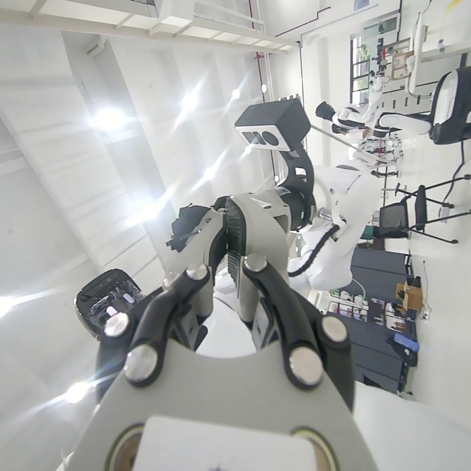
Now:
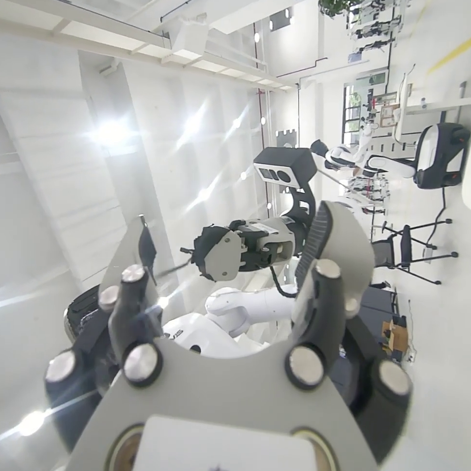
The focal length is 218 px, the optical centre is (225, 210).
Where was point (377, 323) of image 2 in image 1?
[391, 285]
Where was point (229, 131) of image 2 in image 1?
[228, 103]
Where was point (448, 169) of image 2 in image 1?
[468, 120]
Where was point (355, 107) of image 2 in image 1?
[364, 61]
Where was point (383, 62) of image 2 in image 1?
[394, 5]
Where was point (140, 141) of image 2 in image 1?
[138, 123]
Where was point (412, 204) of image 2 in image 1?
[427, 163]
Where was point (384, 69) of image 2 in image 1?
[395, 12]
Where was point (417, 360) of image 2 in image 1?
[432, 317]
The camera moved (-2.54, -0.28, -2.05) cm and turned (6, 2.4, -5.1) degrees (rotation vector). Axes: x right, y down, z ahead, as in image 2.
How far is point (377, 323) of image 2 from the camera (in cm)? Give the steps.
Match in image 1: (391, 285)
Lens distortion: small
Corrected for the turn = (391, 285) rotated by (-6, -2.4, 5.1) degrees = (376, 323)
Parallax in x = 376 - 377 = -1 px, too small to triangulate
Estimated depth ~ 375.3 cm
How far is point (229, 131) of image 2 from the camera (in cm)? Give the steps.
Match in image 1: (228, 103)
Lens distortion: small
Corrected for the turn = (228, 103) rotated by (-6, -2.4, 5.1) degrees = (227, 130)
Parallax in x = 227 - 229 = -2 px, too small to triangulate
Estimated depth ~ 612.3 cm
